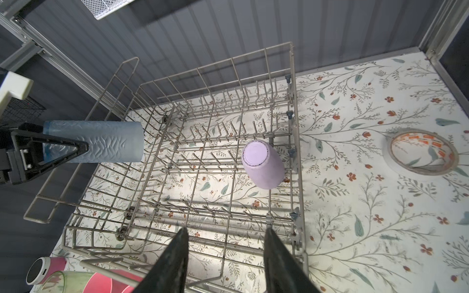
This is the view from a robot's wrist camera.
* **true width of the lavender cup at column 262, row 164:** 6.3 cm.
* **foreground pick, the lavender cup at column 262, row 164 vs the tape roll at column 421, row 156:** The lavender cup.
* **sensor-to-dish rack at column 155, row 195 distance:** 51.6 cm.
